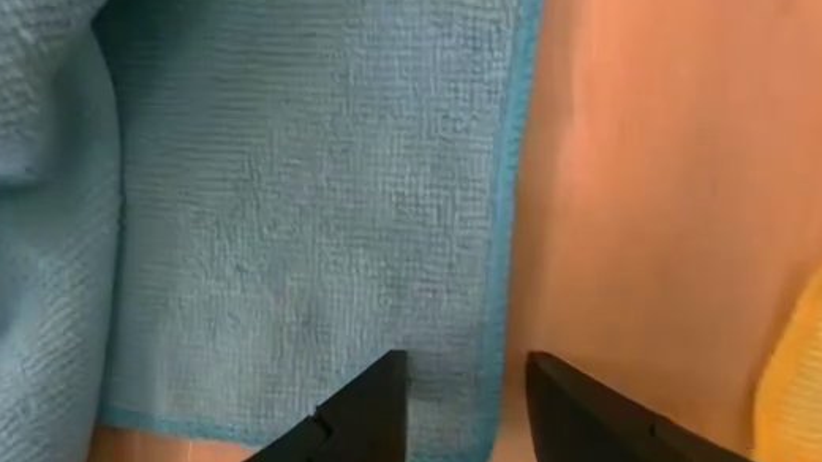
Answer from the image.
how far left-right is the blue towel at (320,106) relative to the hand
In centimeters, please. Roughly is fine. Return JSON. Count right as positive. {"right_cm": -3}
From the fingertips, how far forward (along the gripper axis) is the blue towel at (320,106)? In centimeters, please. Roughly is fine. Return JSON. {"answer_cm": 2}
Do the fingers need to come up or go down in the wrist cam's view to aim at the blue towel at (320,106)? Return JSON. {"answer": "up"}
